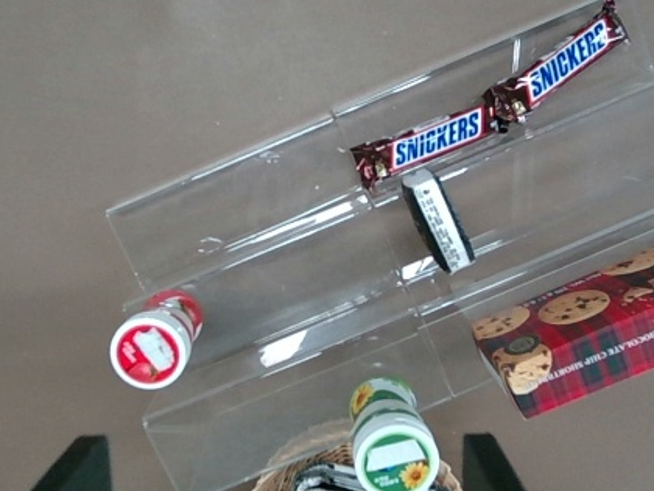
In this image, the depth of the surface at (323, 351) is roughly twenty inches.
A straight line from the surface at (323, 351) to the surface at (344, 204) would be six inches long.
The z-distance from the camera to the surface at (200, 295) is twenty-three inches.
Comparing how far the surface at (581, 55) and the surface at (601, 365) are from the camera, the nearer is the surface at (601, 365).
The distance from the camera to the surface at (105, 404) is twenty-four inches.
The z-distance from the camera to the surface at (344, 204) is twenty-three inches.
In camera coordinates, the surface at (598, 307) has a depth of fifteen inches.
